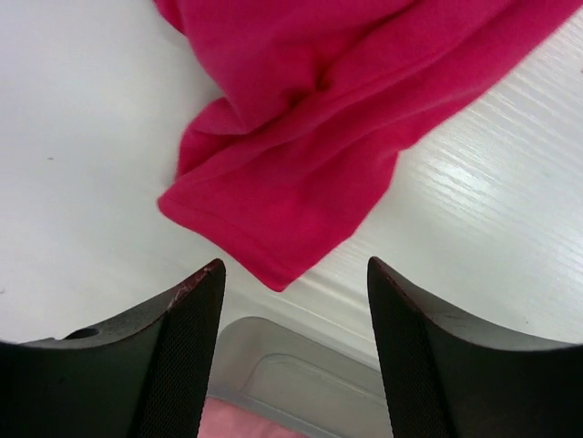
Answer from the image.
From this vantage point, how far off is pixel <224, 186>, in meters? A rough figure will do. Pixel <224, 186> sits about 0.21 meters away.
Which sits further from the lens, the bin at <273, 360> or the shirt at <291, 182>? The bin is further.
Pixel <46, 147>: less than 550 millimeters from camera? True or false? true
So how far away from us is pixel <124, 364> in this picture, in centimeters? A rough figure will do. Looks like 6 centimeters.
